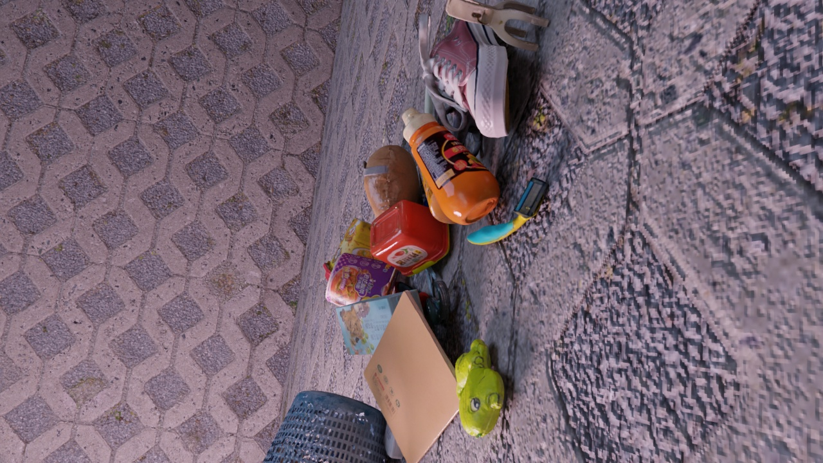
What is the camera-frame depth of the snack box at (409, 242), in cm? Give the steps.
Edges: (370, 239), (449, 239)
Physical size parallel to the image plane ≈ 10.5 cm
Apparent size = 449 − 370 = 79 px
Focal length ≈ 590 px
Depth = focal length × physical size ÷ apparent size = 590 × 10.5 ÷ 79 = 78.4 cm
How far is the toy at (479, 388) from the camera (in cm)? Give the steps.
Edges: (474, 339), (485, 435)
Physical size parallel to the image plane ≈ 9.3 cm
Apparent size = √((485 − 474)² + (435 − 339)²) = 97 px
Depth = focal length × physical size ÷ apparent size = 590 × 9.3 ÷ 97 = 56.6 cm
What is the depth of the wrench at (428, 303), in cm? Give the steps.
Edges: (395, 291), (448, 291)
Physical size parallel to the image plane ≈ 7.5 cm
Apparent size = 448 − 395 = 53 px
Depth = focal length × physical size ÷ apparent size = 590 × 7.5 ÷ 53 = 83.5 cm
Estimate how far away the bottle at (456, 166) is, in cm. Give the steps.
Edges: (427, 113), (468, 225)
Physical size parallel to the image plane ≈ 13.1 cm
Apparent size = √((468 − 427)² + (225 − 113)²) = 119 px
Depth = focal length × physical size ÷ apparent size = 590 × 13.1 ÷ 119 = 64.9 cm
